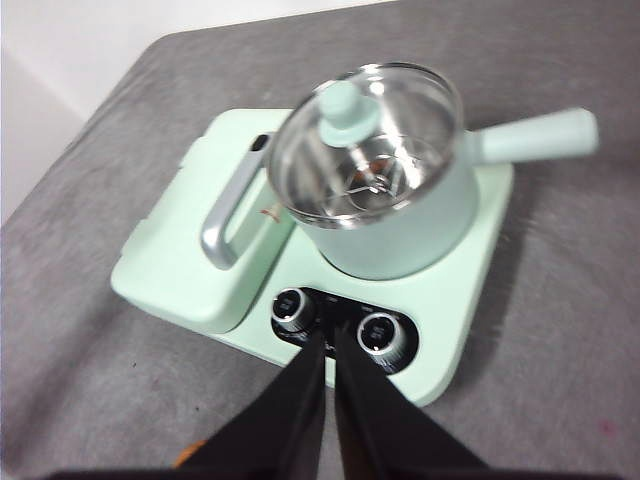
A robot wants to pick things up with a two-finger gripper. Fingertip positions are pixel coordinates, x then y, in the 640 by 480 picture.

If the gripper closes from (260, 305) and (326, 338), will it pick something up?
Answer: Yes

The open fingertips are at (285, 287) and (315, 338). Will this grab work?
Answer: Yes

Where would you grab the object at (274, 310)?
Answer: [[284, 277], [313, 353]]

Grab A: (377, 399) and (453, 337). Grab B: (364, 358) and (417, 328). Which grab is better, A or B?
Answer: B

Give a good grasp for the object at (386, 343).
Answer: [[354, 331], [419, 350]]

